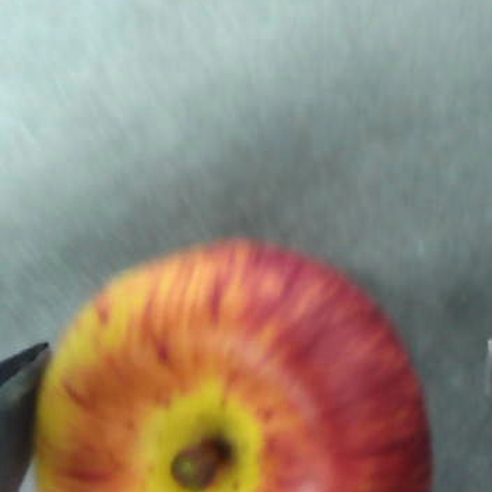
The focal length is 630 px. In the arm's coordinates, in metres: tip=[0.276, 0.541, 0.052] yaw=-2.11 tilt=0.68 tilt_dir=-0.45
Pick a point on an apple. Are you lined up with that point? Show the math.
Apple: pixel (241, 422)
Where the gripper would land if it went straight down: (279, 360)
Offset right in the image: about -0.003 m
Offset up in the image: about -0.014 m
Image right, in the arm's axes = (cos(yaw), sin(yaw)) = (cos(-2.11), sin(-2.11)) = (-0.513, -0.858)
Image up, in the arm's axes = (-sin(yaw), cos(yaw)) = (0.858, -0.513)
Move = offset right * image right + offset up * image up = -0.003 * (-0.513, -0.858) + (-0.014) * (0.858, -0.513) = (-0.010, 0.010) m
Goal = tip + move = (0.276, 0.541) + (-0.010, 0.010) = (0.266, 0.551) m
Length of the move = sqrt((-0.010)^2 + 0.010^2) = 0.014 m
Lined up (within 0.02 m)? 0.014 < 0.02, so yes
